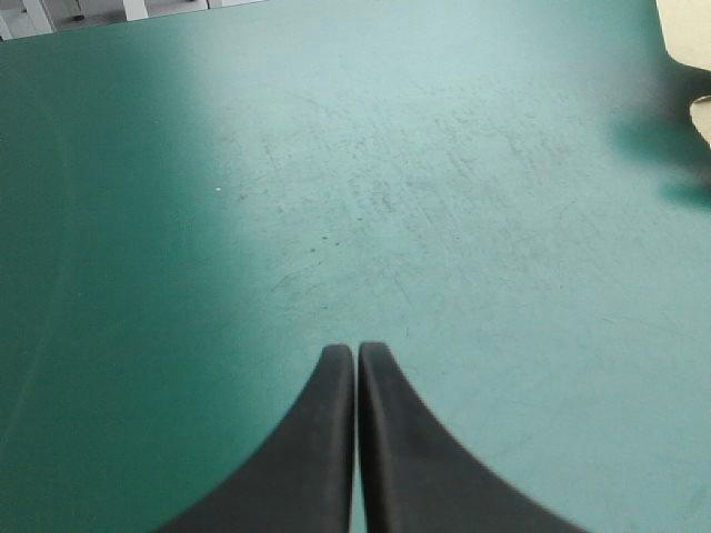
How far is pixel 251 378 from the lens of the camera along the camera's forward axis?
30.6 cm

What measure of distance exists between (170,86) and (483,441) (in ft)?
1.461

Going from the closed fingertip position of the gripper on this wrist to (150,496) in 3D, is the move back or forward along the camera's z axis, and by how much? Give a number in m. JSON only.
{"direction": "forward", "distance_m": 0.143}

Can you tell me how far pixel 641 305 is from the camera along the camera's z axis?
1.074 feet

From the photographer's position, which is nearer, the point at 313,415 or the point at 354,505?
the point at 313,415

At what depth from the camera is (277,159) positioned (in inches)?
17.84

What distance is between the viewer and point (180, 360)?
316mm

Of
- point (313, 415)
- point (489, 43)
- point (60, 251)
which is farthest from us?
point (489, 43)

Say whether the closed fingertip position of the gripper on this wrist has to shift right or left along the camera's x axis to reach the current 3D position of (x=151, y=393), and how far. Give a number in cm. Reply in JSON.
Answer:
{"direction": "left", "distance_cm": 11.0}

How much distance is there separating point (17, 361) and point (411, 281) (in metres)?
0.238

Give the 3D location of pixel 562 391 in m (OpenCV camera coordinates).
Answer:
(0.111, 0.080, 0.291)

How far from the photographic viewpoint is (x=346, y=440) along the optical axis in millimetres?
86

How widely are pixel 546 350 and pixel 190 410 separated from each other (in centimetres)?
19.7

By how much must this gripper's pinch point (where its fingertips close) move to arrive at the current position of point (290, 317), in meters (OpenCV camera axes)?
(-0.038, 0.016, 0.214)

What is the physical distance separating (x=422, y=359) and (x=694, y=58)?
1.063ft

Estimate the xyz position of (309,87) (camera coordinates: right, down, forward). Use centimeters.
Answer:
(-4.0, -14.7, 53.3)

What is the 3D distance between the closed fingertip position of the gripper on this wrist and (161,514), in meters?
0.190

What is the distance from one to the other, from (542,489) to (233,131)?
36.5cm

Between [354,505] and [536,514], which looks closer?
[536,514]

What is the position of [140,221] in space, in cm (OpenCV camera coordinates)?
(-15.4, -1.3, 40.5)

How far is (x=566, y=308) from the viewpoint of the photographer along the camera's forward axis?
32.9 centimetres

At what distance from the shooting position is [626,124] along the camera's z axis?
46.0 centimetres

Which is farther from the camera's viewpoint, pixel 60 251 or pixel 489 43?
pixel 489 43

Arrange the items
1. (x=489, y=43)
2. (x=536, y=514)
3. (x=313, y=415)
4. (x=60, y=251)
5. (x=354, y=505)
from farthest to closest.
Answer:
(x=489, y=43) → (x=60, y=251) → (x=354, y=505) → (x=313, y=415) → (x=536, y=514)

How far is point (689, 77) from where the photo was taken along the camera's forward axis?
1.668 feet

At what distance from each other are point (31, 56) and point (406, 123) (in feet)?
1.403

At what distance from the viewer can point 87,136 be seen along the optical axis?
49.0cm
